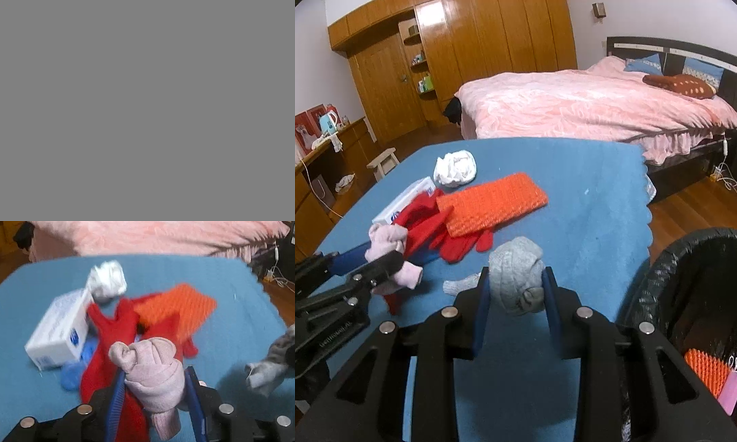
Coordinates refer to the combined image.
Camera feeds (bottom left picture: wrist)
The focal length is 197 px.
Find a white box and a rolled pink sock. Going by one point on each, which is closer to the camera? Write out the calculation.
White box: pixel (59, 327), depth ≈ 18.4 cm
Rolled pink sock: pixel (154, 372), depth ≈ 10.8 cm
Comparison: 10.8 < 18.4
Closer to the camera: rolled pink sock
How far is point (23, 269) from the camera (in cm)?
41.3
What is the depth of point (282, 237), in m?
1.40
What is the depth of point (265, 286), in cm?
141.2
